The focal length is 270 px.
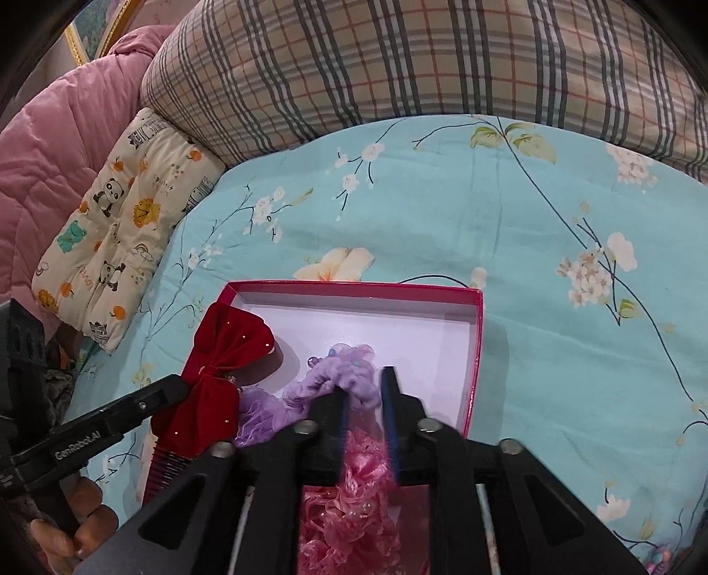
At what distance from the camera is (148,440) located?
19.5 cm

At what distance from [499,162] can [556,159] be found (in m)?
0.055

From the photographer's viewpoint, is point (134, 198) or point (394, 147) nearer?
point (394, 147)

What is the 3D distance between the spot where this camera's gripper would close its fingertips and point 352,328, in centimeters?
6.2

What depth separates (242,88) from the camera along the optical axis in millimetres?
264

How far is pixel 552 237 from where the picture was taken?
15.5 cm

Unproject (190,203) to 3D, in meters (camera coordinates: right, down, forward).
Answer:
(-0.306, -0.181, 0.404)

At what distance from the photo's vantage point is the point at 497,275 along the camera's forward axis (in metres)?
0.166

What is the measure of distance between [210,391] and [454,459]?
0.155 meters

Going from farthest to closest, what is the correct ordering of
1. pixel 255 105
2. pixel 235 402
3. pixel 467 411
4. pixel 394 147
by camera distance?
pixel 255 105 → pixel 394 147 → pixel 235 402 → pixel 467 411

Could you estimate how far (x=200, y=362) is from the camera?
7.39 inches

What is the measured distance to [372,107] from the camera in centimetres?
25.7

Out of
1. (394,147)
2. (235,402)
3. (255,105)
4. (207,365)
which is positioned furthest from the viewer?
(255,105)

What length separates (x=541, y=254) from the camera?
0.513ft

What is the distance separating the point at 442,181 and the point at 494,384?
160mm

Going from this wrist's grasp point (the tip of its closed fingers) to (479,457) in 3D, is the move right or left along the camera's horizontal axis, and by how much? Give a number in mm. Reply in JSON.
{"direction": "right", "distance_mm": 36}

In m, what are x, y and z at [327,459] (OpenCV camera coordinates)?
(-0.009, 0.046, 0.070)

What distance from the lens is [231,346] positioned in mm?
190

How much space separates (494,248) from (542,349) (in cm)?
7.7

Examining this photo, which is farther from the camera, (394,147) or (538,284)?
(394,147)

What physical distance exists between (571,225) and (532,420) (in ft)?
0.457

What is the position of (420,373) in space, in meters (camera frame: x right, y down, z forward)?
(0.037, 0.042, 0.156)

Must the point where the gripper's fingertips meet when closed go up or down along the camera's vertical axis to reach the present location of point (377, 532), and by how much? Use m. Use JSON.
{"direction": "down", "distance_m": 0.064}

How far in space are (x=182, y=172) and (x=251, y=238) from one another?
0.275 meters

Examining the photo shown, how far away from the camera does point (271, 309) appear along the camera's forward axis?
0.734 ft

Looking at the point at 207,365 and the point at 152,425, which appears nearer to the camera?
the point at 152,425

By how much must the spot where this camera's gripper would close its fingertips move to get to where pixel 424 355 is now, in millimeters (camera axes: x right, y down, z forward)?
(39, -5, 31)
